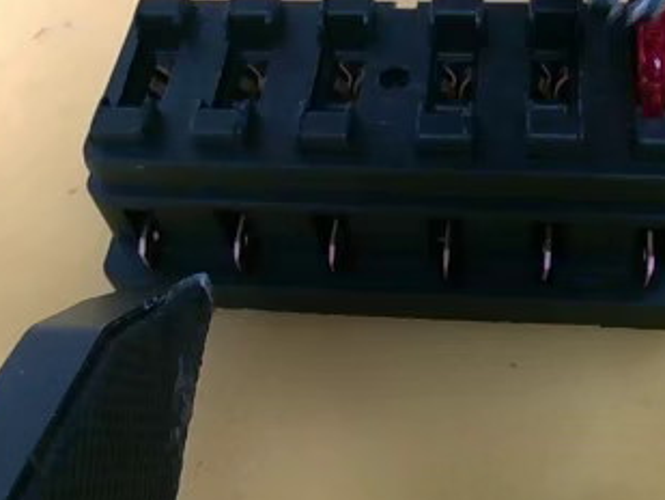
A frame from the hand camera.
Depth to the red fuse near (655,63), please. Roughly 11.3 cm from the viewpoint.
Would you say the surface at (584,214) sits under 5.5 cm away from the camera? no
Camera distance of the surface at (431,136)? Its depth is about 11.4 cm.
Estimate the distance that separates the surface at (651,360) and the red fuse near (655,63). It comes to 4.4 cm.
Work out how far the surface at (605,395) is from the camera's viewpoint. That's 12.3 cm.
How far from the camera would you say the surface at (519,496) is? It's 11.7 cm away.
Please tell me the depth of the surface at (549,309) as seen from the camera. Roughly 12.5 cm from the viewpoint.
